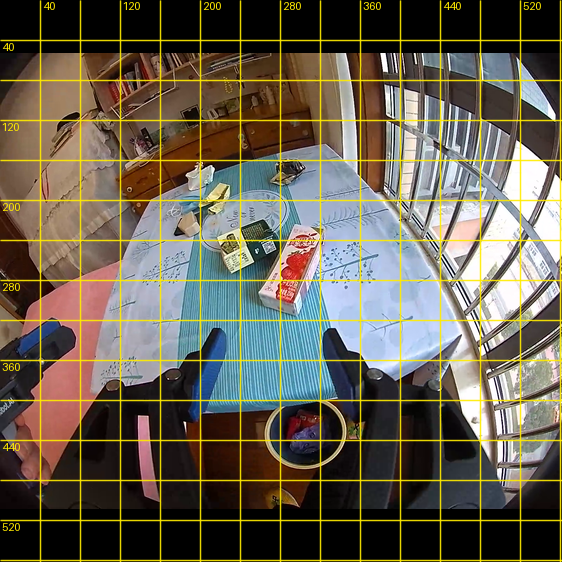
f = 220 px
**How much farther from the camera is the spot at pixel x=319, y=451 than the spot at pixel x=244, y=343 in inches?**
10.3 inches

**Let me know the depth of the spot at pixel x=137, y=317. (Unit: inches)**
14.0 inches

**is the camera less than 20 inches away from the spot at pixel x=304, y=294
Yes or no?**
yes

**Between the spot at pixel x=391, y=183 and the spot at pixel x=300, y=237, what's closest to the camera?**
the spot at pixel x=300, y=237

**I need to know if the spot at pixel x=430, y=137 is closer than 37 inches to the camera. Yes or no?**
yes

